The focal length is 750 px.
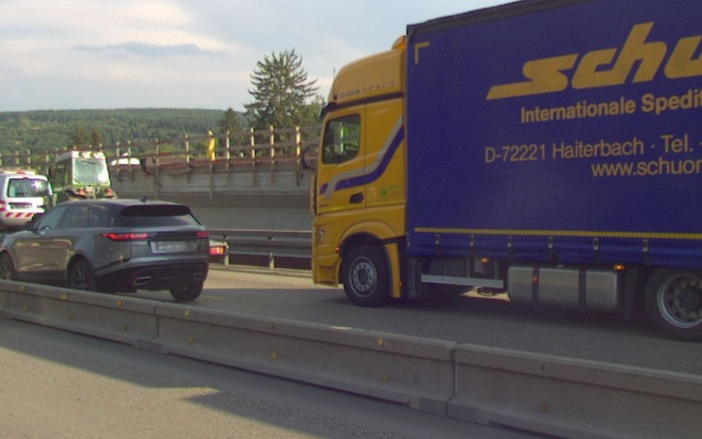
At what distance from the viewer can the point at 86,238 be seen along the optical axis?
36.9 ft

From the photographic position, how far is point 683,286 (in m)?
8.02

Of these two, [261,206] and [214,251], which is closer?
[214,251]

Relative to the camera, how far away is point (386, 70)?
35.8ft

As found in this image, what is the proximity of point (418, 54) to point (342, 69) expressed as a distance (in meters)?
1.71

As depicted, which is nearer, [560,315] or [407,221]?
[560,315]

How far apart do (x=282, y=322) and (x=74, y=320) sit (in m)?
2.56

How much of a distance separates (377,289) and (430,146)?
225cm

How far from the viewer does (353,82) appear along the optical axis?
1150 centimetres

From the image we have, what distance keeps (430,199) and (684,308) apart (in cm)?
368

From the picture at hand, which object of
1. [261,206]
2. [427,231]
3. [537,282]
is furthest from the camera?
[261,206]

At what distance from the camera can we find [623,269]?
834cm

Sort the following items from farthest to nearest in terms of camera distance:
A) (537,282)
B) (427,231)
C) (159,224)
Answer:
(159,224)
(427,231)
(537,282)

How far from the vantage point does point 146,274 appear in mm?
10516

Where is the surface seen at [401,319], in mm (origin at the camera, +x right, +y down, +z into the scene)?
(716, 1358, 10414)

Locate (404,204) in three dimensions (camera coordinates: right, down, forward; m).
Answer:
(0.78, -0.22, 10.71)

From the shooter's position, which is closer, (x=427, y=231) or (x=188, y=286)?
(x=427, y=231)

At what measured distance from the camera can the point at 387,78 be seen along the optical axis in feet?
35.8

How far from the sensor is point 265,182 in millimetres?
26858

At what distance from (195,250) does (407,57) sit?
4141mm

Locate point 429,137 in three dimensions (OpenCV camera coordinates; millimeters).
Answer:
(1110, -1101, 10303)

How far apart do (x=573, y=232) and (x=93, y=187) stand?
48.8ft

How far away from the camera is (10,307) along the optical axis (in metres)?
10.8
